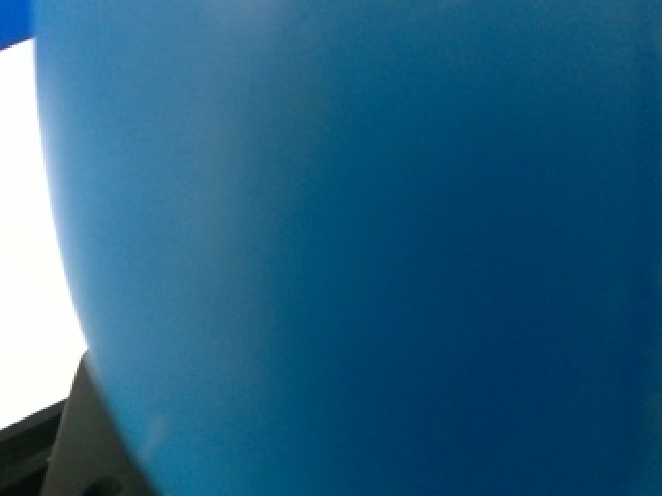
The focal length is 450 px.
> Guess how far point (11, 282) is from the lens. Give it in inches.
8in or so.
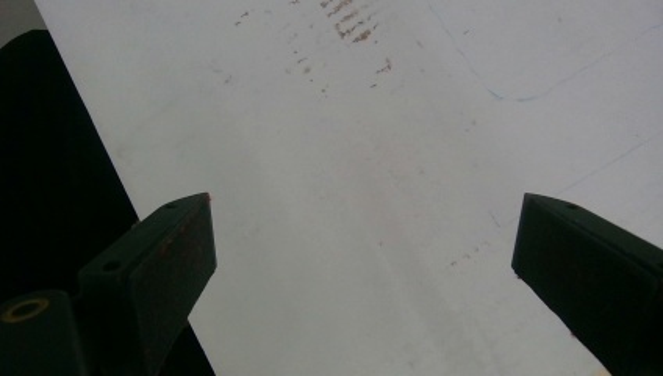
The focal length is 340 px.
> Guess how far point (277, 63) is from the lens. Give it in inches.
11in or so.
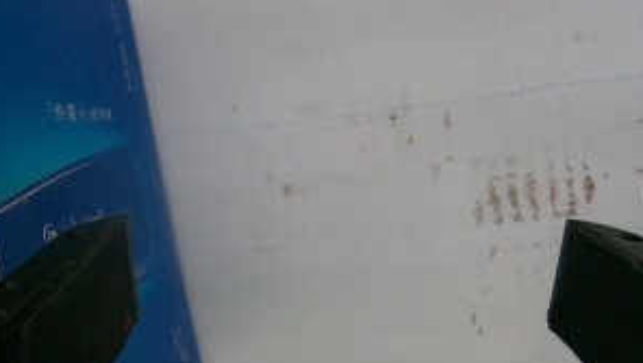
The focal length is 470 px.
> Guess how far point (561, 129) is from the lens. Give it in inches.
11in or so.
